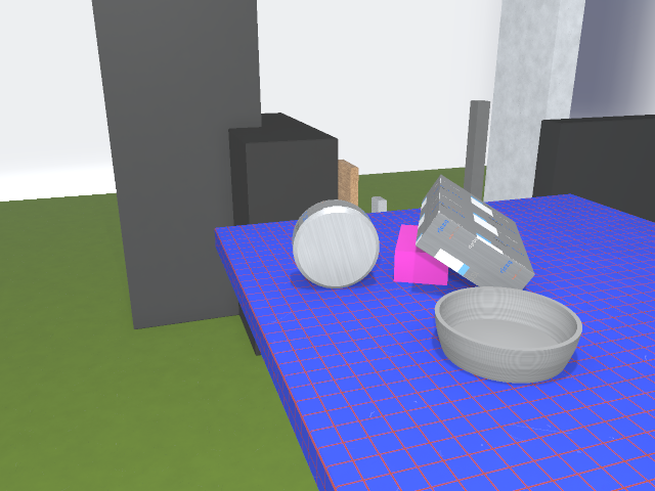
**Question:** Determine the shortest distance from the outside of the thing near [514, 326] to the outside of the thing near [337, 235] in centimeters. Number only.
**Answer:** 9.8

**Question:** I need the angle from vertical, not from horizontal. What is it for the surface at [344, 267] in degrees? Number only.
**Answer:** 0

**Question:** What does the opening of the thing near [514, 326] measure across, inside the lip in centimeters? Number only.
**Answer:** 10.3

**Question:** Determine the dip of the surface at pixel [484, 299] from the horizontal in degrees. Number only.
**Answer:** 79

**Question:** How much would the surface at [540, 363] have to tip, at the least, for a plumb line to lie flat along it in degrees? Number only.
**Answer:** 12

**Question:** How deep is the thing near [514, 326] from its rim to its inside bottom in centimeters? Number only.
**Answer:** 2.7

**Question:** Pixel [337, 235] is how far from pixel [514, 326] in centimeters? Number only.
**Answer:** 18.1

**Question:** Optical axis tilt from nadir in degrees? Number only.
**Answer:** 70

